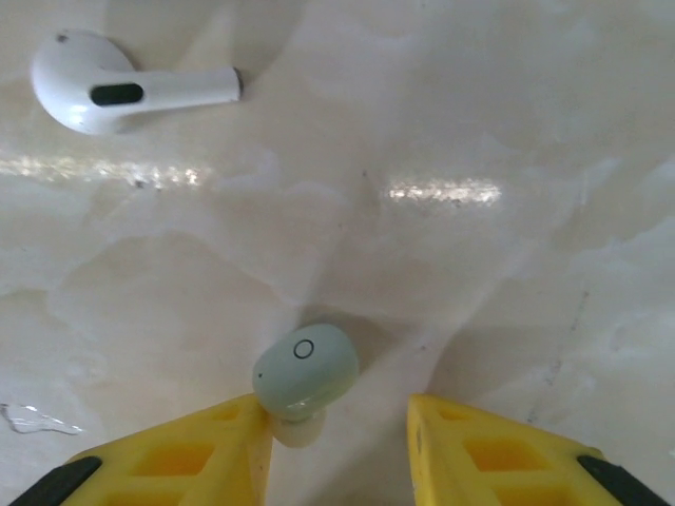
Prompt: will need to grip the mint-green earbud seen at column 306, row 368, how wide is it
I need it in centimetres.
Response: About 2.1 cm.

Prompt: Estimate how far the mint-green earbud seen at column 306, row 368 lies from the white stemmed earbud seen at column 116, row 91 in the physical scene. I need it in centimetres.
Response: About 5.7 cm.

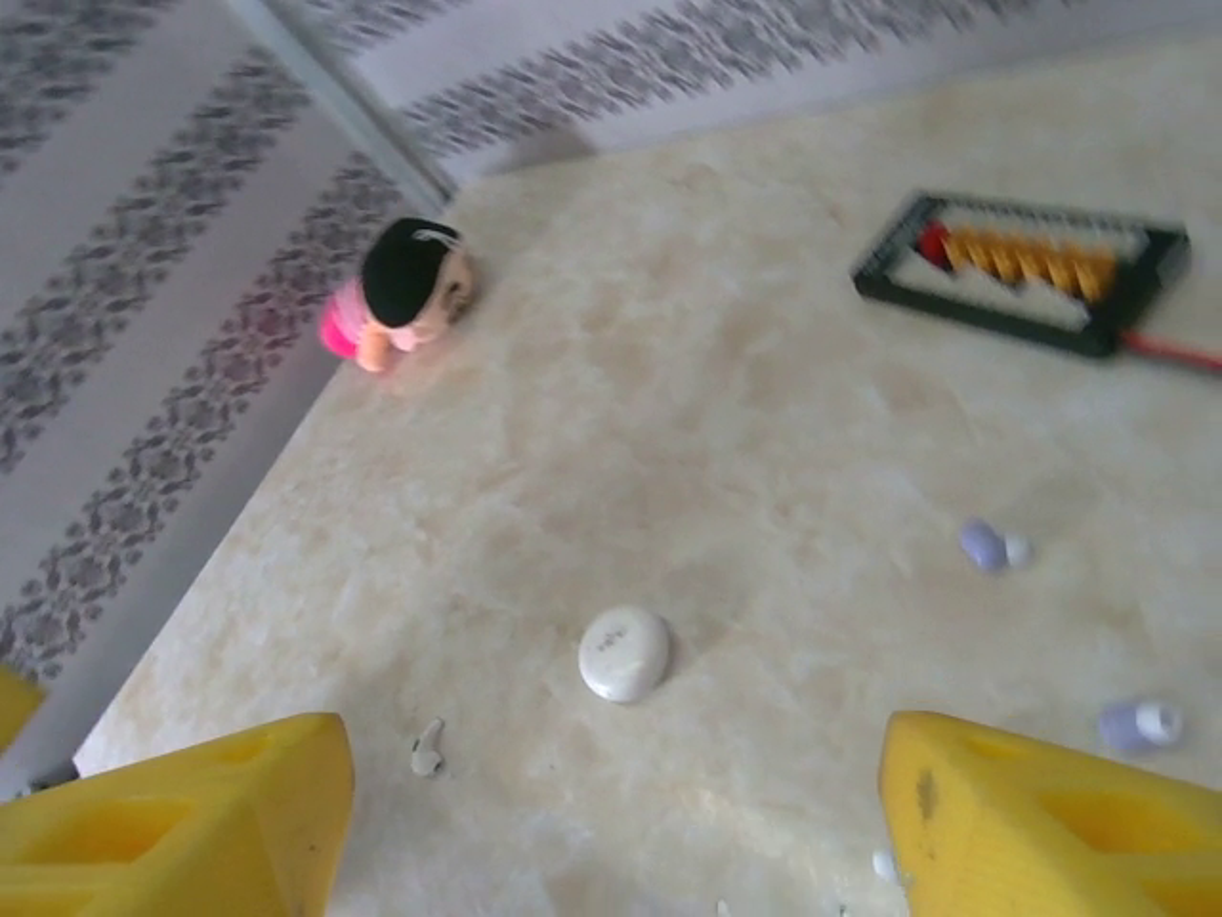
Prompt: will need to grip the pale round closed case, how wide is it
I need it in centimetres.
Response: About 4.8 cm.

